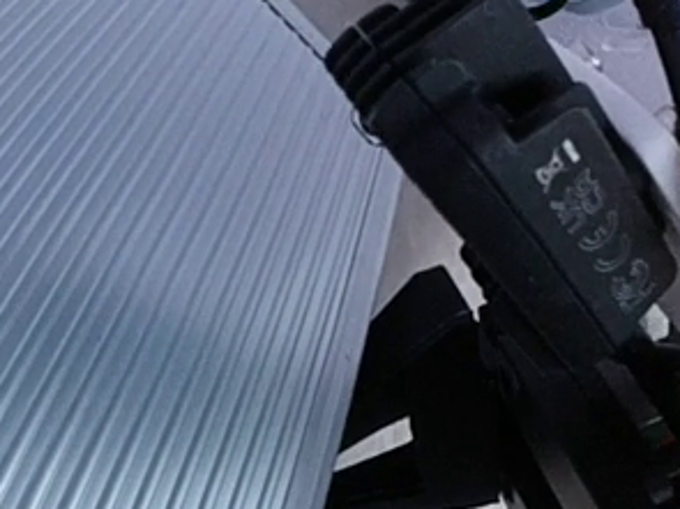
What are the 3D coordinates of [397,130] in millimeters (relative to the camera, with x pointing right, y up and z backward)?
(6, 14, -90)

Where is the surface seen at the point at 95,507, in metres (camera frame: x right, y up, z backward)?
(-0.031, -0.032, -0.097)

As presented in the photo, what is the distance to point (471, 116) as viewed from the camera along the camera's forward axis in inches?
3.45

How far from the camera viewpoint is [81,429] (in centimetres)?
10.0

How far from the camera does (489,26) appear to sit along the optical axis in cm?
9.2

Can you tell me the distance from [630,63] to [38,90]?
1.913 feet

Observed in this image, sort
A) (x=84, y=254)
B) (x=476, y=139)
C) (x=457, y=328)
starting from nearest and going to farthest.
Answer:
(x=476, y=139) < (x=84, y=254) < (x=457, y=328)

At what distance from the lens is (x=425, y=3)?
0.324 feet

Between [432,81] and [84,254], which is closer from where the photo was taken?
[432,81]

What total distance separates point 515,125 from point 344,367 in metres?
0.070

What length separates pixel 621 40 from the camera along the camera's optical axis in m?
0.608

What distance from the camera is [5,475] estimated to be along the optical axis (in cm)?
8.9

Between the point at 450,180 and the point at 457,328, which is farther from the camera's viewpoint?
the point at 457,328

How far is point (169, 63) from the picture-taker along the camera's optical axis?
0.145m

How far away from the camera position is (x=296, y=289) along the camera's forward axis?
145mm

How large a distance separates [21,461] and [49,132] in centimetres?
5.0

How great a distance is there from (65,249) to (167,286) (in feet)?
0.059

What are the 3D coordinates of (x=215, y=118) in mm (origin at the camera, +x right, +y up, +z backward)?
(-23, 25, -148)

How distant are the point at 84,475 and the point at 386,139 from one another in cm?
5.6

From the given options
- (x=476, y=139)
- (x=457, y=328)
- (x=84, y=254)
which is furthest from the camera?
(x=457, y=328)

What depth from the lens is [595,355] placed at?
109 mm

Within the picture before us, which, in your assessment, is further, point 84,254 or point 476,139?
point 84,254

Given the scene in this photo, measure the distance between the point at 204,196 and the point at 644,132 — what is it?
73 mm
